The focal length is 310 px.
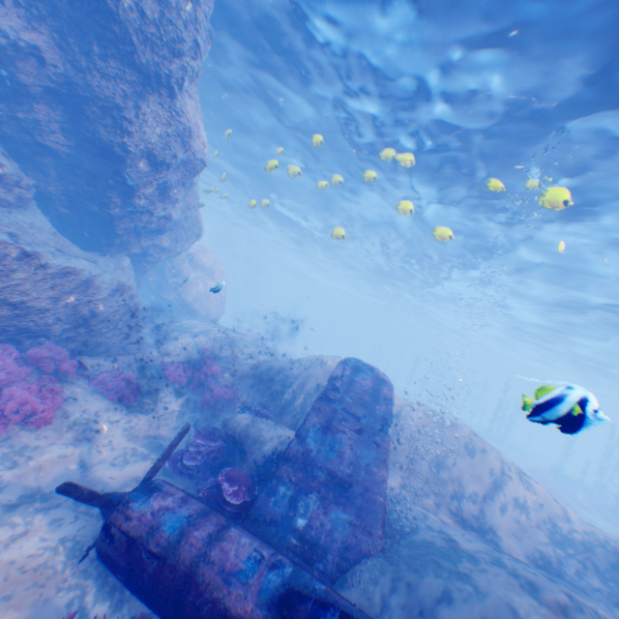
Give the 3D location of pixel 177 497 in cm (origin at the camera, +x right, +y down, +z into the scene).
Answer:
(-224, 319, 524)

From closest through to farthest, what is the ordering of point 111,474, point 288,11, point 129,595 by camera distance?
point 129,595
point 111,474
point 288,11

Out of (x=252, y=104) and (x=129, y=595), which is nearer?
(x=129, y=595)

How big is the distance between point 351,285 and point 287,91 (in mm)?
41414

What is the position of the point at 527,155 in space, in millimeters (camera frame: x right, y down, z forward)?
(7531, -5327, 10688)

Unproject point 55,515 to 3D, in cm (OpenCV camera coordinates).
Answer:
(-464, 377, 565)

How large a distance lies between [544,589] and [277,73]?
1617cm

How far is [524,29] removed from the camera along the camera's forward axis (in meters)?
7.25

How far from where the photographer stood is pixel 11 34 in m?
7.50

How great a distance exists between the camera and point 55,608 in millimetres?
4430

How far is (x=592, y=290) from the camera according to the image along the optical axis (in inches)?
708

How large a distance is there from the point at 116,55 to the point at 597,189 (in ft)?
51.3

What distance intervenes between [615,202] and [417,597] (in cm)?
1384

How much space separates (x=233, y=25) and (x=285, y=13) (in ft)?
8.09

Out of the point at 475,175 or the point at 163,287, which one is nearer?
the point at 475,175

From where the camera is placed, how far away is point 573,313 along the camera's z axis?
22.6 meters

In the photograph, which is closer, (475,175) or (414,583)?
(414,583)

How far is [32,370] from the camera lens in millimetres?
8500

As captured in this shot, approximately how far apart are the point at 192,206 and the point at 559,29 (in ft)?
46.2

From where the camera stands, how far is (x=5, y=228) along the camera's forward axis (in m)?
7.95

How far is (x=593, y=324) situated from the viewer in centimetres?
2289

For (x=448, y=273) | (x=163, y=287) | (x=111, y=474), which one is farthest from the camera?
(x=448, y=273)

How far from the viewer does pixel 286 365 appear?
44.6 feet
